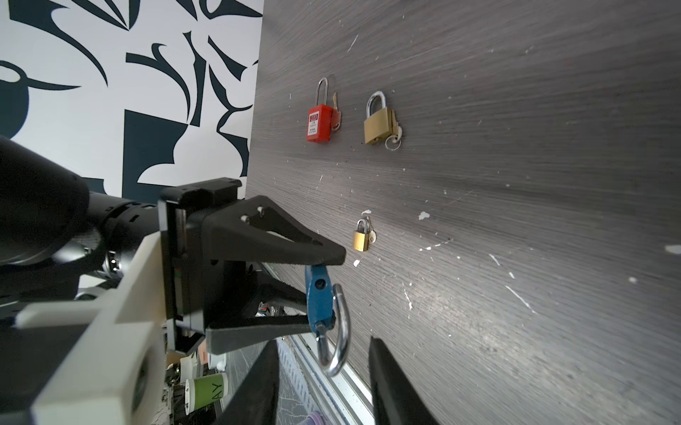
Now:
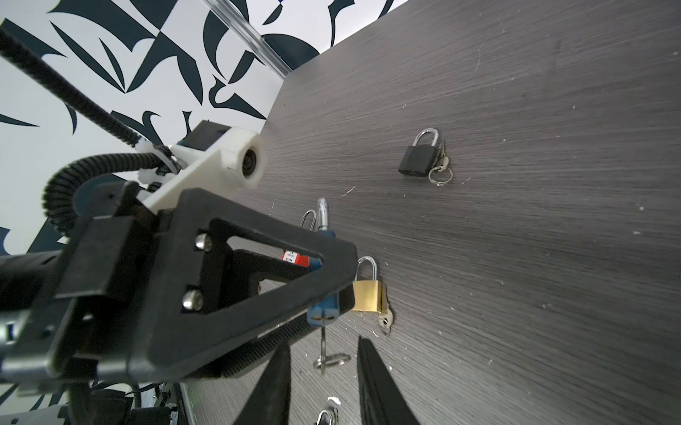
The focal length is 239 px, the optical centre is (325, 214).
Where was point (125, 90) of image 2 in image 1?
[127, 27]
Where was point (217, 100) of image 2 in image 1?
[209, 9]
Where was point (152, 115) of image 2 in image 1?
[159, 46]
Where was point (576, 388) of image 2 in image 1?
[546, 103]
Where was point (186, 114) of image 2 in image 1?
[187, 35]
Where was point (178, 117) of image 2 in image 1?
[182, 40]
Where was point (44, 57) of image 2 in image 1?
[53, 16]
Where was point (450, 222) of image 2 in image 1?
[446, 19]
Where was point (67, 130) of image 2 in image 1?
[103, 85]
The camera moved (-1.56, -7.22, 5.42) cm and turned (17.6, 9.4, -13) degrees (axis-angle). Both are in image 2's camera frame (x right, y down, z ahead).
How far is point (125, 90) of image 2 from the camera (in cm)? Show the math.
In image 1: (127, 27)
Lens distortion: small, but non-square pixels can throw off triangulation
Depth by eye: about 54.3 cm
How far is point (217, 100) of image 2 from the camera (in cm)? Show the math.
In image 1: (209, 9)
Lens distortion: small, but non-square pixels can throw off triangulation
Depth by eye: about 66.2 cm
